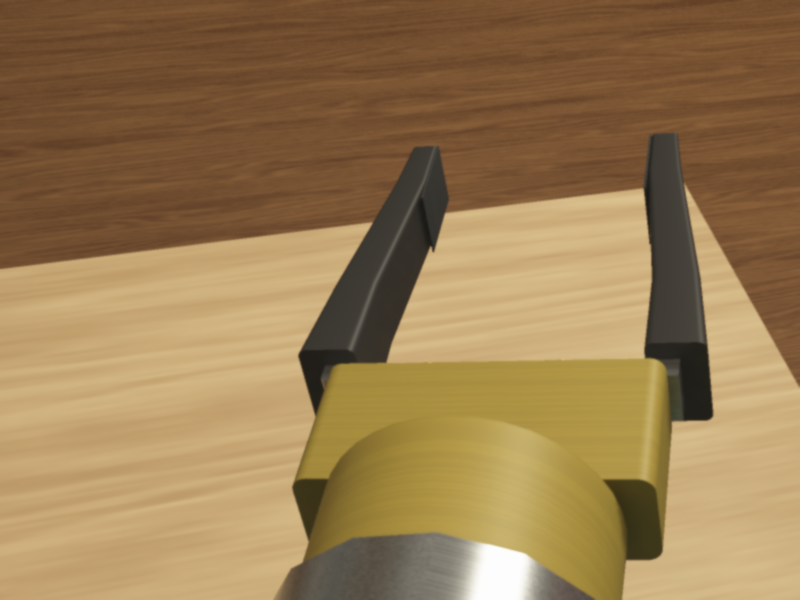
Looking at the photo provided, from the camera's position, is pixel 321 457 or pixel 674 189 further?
pixel 674 189

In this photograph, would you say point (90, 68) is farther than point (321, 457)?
Yes

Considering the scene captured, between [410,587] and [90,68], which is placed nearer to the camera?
[410,587]

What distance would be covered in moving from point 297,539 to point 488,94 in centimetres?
164.3

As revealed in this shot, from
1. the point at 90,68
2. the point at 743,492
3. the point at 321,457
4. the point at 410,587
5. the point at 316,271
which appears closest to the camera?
the point at 410,587

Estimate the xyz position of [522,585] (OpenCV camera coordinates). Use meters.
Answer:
(0.024, 0.055, 0.301)

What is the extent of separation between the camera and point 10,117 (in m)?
2.097

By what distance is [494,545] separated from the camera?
313 mm

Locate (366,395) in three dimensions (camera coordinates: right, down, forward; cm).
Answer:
(-0.8, 2.4, 38.7)

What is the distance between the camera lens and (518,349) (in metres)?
0.778

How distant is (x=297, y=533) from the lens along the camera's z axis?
690 mm

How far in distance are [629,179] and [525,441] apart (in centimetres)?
189.6

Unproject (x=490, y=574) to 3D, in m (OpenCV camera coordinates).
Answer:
(0.018, 0.053, 0.302)

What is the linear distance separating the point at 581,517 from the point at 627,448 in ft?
0.099

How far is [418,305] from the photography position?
30.97 inches

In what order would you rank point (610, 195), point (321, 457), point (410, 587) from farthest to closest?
point (610, 195) → point (321, 457) → point (410, 587)

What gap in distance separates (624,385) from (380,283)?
0.281 ft

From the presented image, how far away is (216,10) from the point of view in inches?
90.64

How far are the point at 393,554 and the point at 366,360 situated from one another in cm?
11.3

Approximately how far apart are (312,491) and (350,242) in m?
0.445

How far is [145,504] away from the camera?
2.257 feet

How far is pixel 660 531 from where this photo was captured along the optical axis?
35.6 centimetres

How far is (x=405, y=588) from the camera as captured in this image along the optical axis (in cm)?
29.8
